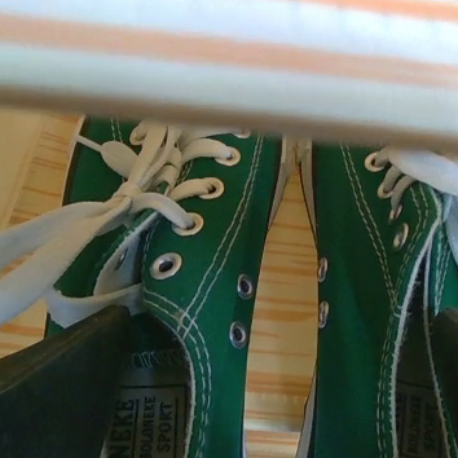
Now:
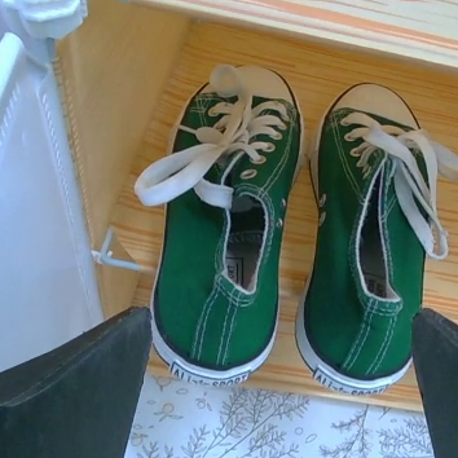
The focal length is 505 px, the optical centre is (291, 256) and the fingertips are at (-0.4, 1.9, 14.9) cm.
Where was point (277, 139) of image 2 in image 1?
[230, 164]
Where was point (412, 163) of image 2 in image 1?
out of view
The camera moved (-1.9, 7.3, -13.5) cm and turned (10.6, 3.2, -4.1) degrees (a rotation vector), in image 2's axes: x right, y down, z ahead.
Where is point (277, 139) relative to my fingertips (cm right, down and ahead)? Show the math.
Match in image 1: (230, 164)
Lens distortion: small
Corrected for the turn = (230, 164) rotated by (-10.6, -3.2, 4.1) degrees = (206, 253)
Parallax in y = 253 - 139 = 114 px
Pixels from centre = 253 - 256 = -3 px
Depth = (focal length × move down - pixels from centre × move ahead) / parallax = (505 × 7.3 - (-3) × (-13.5)) / 114 = (3686.5 - 40.5) / 114 = 3646 / 114 = 32.0 cm
Right of the camera = (x - centre x) × depth / focal length = (277 - 291) × 32.0 / 505 = -0.9 cm
Down from the camera = (y - centre y) × depth / focal length = (139 - 256) × 32.0 / 505 = -7.4 cm
From the fingertips = (right, down, depth) - fingertips = (-0.9, -7.4, 32.0) - (-0.4, 1.9, 14.9) = (-0.5, -9.3, 17.1) cm
Between the fingers? no
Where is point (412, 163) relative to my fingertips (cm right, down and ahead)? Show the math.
Match in image 1: out of view, so can't triangulate
Depth ≈ 30.9 cm
Right of the camera = (x - centre x) × depth / focal length = (412 - 291) × 30.9 / 505 = 7.4 cm
Down from the camera = (y - centre y) × depth / focal length = (163 - 256) × 30.9 / 505 = -5.7 cm
From the fingertips = (right, down, depth) - fingertips = (7.4, -5.7, 30.9) - (-0.4, 1.9, 14.9) = (7.8, -7.6, 16.0) cm
Between the fingers? no
